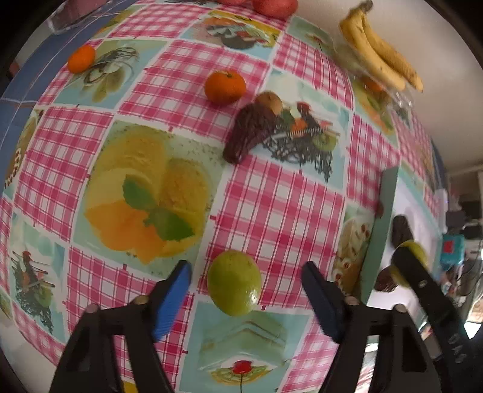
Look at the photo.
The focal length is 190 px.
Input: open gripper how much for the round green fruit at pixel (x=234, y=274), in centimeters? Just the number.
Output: 3.7
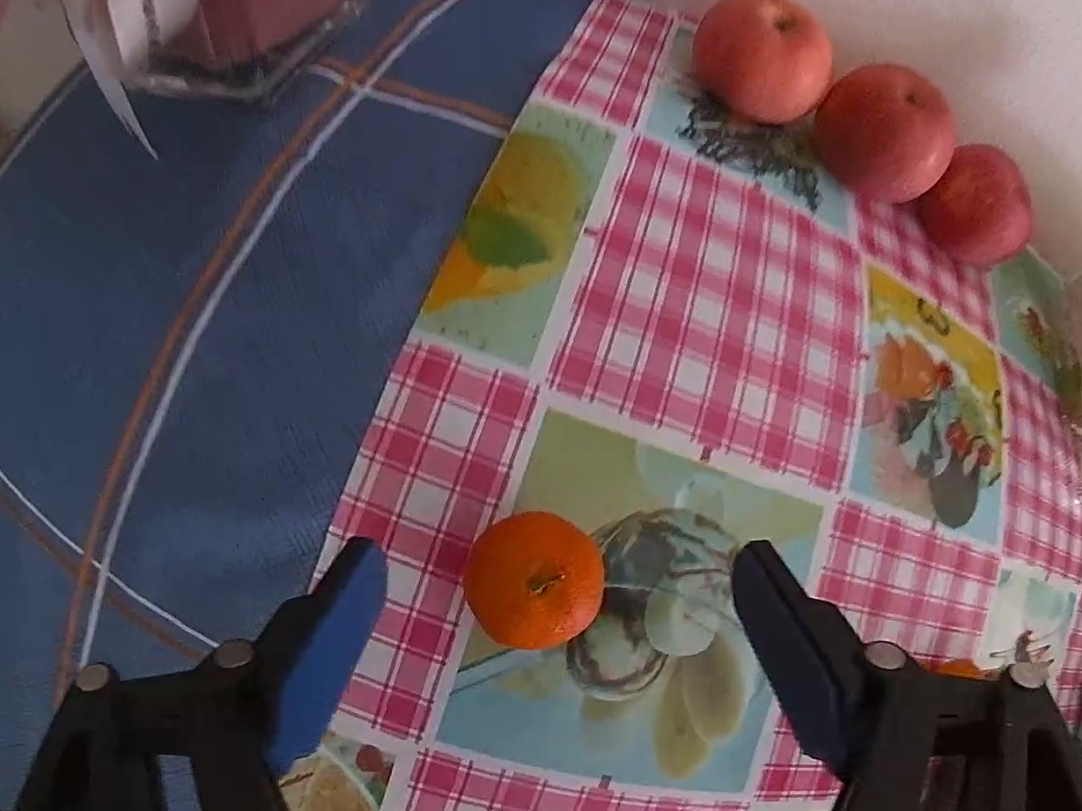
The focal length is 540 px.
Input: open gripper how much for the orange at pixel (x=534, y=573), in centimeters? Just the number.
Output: 3.8
